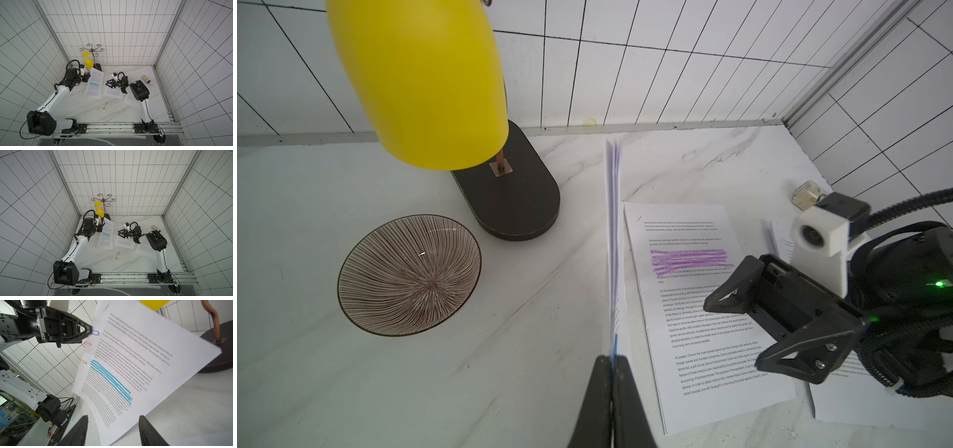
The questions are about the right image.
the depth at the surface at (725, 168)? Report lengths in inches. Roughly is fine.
21
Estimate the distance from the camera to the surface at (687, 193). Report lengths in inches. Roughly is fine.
19
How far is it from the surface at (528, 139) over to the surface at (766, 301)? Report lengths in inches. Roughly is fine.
16
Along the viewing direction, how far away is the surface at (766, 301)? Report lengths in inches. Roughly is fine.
11
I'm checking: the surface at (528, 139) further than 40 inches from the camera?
no
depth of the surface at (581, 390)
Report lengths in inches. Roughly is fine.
11
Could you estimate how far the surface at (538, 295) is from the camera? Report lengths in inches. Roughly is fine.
12
